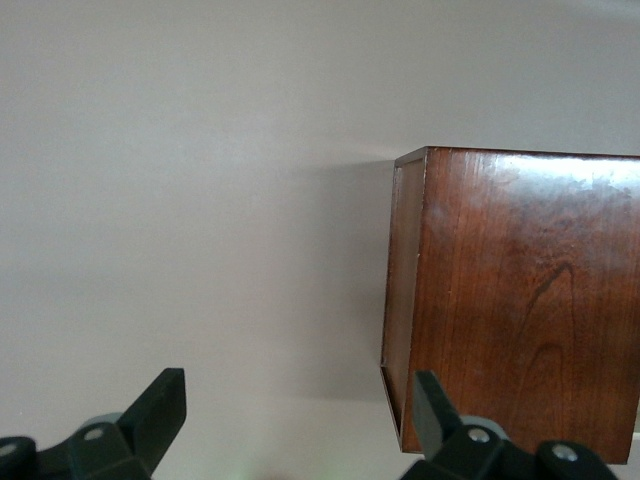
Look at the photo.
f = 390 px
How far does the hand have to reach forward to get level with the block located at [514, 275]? 0.247 m.
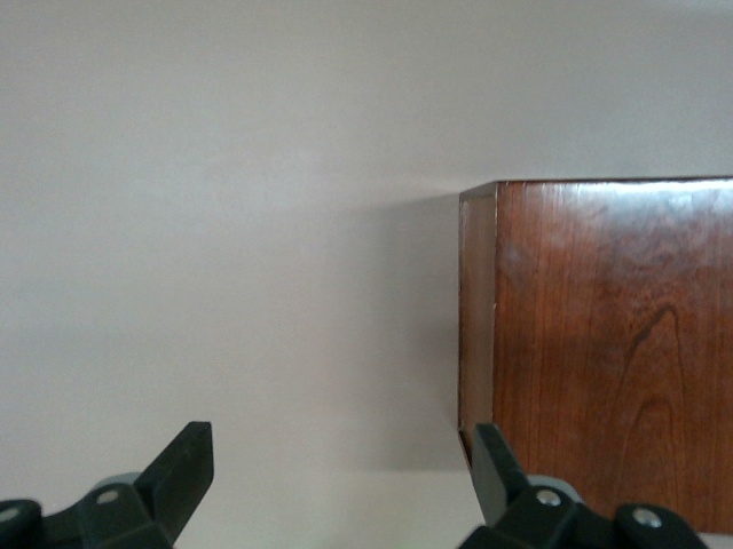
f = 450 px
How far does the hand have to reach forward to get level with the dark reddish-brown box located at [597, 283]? 0.240 m.
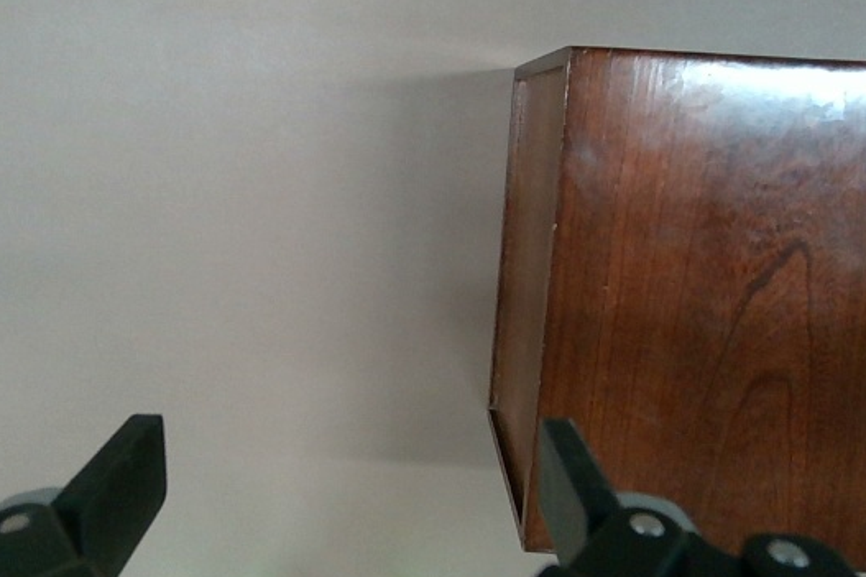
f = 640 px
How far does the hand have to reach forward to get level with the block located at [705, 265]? 0.245 m.
